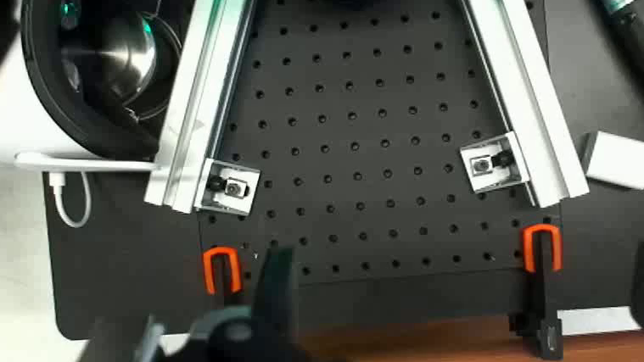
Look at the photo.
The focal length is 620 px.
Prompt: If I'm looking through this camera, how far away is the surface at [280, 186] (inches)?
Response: 21.0 inches

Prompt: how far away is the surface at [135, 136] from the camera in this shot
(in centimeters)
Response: 51.4 centimeters

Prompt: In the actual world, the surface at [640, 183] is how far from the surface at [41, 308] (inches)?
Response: 52.0 inches

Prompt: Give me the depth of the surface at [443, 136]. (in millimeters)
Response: 517 millimeters

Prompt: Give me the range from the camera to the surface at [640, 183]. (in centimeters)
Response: 49.1 centimeters

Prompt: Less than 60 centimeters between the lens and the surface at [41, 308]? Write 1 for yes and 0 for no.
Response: 0

